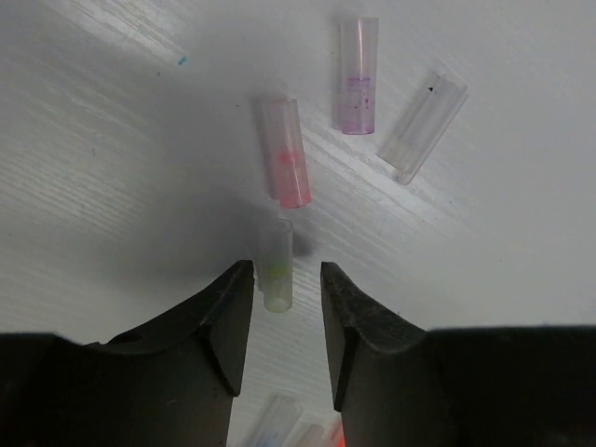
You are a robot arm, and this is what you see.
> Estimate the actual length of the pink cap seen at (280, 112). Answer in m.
0.04
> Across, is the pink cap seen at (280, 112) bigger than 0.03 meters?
Nope
